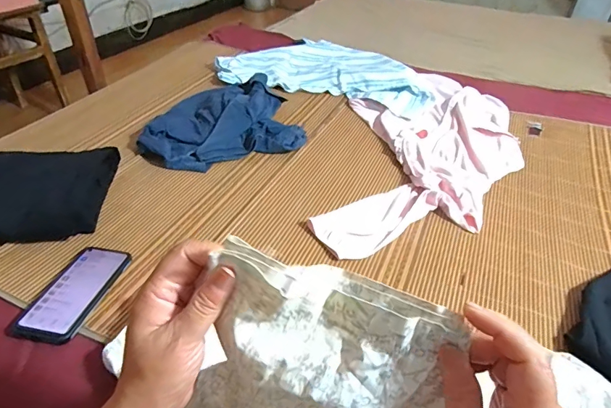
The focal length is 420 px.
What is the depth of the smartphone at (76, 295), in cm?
58.2
